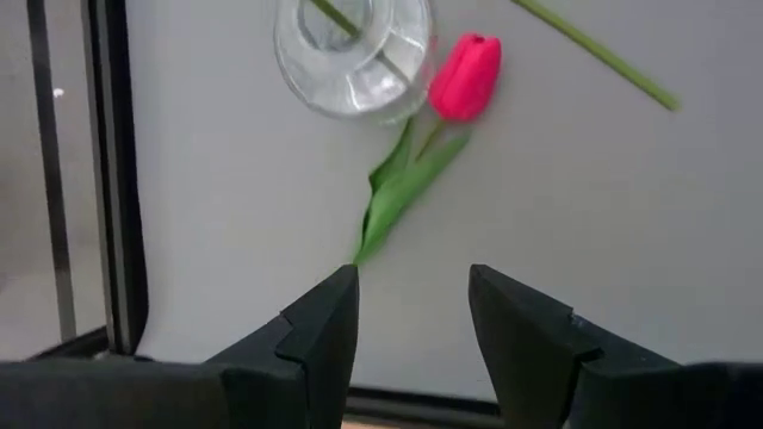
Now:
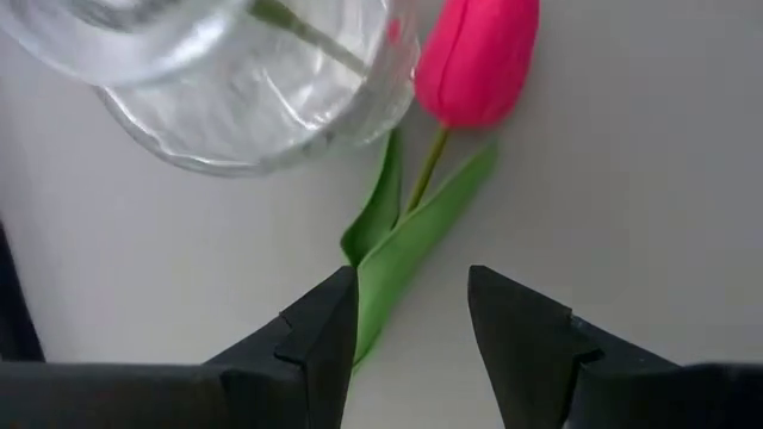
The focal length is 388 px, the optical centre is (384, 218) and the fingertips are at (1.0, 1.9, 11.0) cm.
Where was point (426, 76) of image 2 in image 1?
[434, 90]
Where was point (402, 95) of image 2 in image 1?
[420, 97]
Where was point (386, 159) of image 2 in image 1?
[404, 132]
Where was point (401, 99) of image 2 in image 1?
[419, 99]
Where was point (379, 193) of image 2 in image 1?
[395, 153]
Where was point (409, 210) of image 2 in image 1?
[412, 164]
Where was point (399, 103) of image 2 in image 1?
[418, 101]
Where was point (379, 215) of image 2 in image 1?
[393, 165]
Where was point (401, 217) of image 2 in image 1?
[407, 165]
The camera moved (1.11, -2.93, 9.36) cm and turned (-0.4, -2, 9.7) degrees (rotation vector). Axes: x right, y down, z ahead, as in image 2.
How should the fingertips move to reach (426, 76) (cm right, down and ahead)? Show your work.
Match in image 1: (434, 90)
Lens distortion: small
Corrected for the turn = (434, 90) rotated by (0.4, 2, -9.7) degrees = (425, 79)
Parallax in y = 79 - 76 = 3 px, too small to triangulate
Depth by eye ~ 11.2 cm
Right of the camera = (x - centre x) * depth / focal length = (426 - 384) * 11.2 / 388 = 1.2 cm
Down from the camera = (y - centre y) * depth / focal length = (76 - 218) * 11.2 / 388 = -4.1 cm
From the fingertips = (right, down, depth) - fingertips = (1.2, -4.1, 11.2) - (1.0, 1.9, 11.0) = (0.2, -6.0, 0.2) cm
Would closing now pinch that exact spot? no
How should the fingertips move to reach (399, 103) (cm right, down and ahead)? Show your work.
Match in image 1: (418, 101)
Lens distortion: small, but the shift is too small to rely on once the turn is undone
Depth by eye ~ 12.7 cm
Right of the camera = (x - centre x) * depth / focal length = (399 - 384) * 12.7 / 388 = 0.5 cm
Down from the camera = (y - centre y) * depth / focal length = (103 - 218) * 12.7 / 388 = -3.8 cm
From the fingertips = (right, down, depth) - fingertips = (0.5, -3.8, 12.7) - (1.0, 1.9, 11.0) = (-0.5, -5.7, 1.7) cm
Would closing now pinch that exact spot? no
